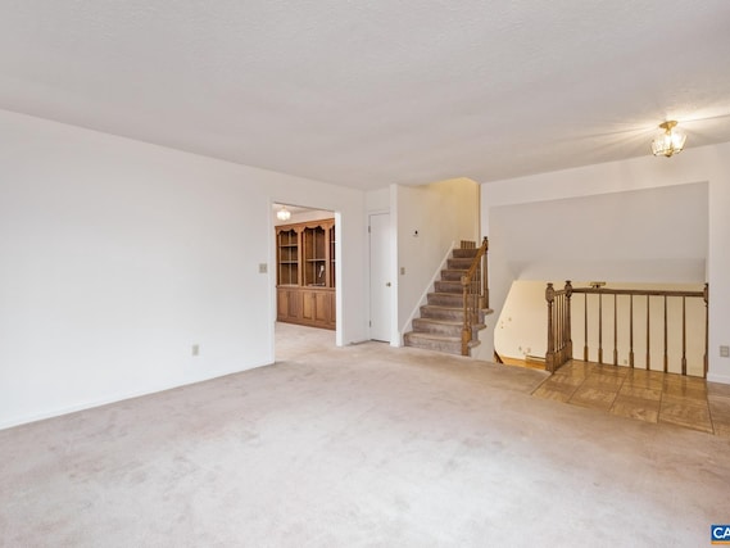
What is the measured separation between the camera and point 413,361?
4801 mm

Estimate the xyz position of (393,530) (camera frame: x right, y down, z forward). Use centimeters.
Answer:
(13, 120, 174)

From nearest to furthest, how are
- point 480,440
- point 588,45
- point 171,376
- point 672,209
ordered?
point 588,45
point 480,440
point 171,376
point 672,209

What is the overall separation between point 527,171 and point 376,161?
79.4 inches

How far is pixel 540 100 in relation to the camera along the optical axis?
8.76ft

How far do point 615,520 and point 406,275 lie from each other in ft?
13.6

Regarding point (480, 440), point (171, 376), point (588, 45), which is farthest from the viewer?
point (171, 376)

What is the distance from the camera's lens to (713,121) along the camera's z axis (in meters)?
3.20

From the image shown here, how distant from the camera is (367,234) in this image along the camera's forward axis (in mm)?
6001

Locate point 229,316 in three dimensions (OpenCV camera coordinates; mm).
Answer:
(-1561, 483, 4171)

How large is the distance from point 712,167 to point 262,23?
4587mm

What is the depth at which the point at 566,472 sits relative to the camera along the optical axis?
225 cm

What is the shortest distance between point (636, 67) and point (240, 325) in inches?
161

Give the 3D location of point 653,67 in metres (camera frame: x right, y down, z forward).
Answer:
(1.69, -1.21, 2.26)

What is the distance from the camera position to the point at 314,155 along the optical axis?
12.8ft

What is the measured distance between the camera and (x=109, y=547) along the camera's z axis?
5.18ft

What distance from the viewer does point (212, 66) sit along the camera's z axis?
6.83 ft

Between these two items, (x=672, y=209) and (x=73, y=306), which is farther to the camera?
(x=672, y=209)

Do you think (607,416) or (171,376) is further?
(171,376)

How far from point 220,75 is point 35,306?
237 centimetres

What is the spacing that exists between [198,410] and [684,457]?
11.5 ft

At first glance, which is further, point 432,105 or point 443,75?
point 432,105

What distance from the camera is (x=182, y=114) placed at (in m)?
2.78
